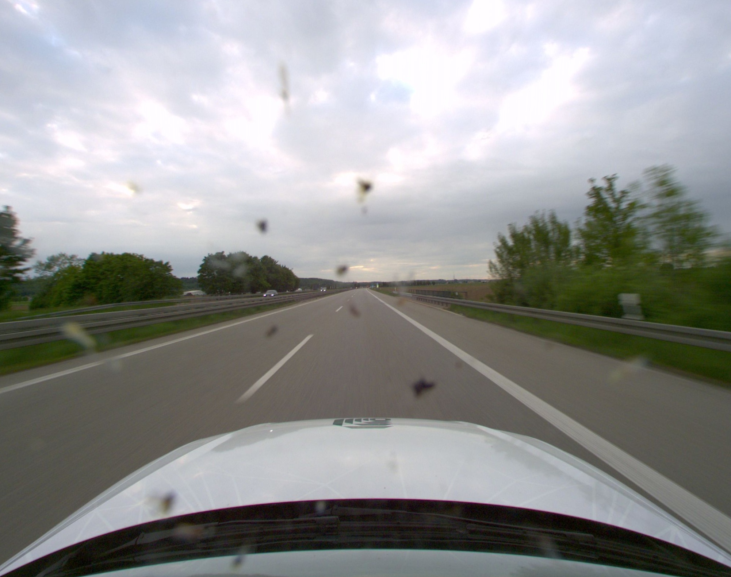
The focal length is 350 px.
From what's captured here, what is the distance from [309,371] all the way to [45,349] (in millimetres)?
6704

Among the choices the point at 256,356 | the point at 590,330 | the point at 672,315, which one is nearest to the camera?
the point at 256,356

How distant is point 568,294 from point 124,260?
61108 millimetres

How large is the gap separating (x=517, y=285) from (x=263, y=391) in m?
17.7

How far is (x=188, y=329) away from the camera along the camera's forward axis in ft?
43.2

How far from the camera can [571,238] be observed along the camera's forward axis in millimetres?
26129

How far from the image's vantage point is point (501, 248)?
27611 millimetres

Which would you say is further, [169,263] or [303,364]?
[169,263]

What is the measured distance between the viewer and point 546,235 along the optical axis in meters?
24.0

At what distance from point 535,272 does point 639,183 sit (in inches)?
262

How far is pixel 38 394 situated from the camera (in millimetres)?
5238

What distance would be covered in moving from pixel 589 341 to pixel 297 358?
6975mm

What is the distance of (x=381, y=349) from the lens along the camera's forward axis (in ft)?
28.4

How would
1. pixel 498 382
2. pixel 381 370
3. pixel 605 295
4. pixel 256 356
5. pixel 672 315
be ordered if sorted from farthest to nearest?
pixel 605 295
pixel 672 315
pixel 256 356
pixel 381 370
pixel 498 382

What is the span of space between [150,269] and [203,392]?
55.4 metres

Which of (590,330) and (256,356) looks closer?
(256,356)

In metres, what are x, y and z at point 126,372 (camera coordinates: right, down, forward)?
(-4.49, 1.56, 6.54)

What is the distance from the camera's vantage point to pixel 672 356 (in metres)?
6.50

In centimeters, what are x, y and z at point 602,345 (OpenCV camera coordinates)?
(550, 131, 841)

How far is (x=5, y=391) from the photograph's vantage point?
5395 millimetres

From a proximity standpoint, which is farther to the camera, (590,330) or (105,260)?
(105,260)

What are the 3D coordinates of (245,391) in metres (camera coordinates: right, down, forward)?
(-1.79, 1.53, 5.26)

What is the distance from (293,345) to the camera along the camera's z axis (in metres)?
9.47
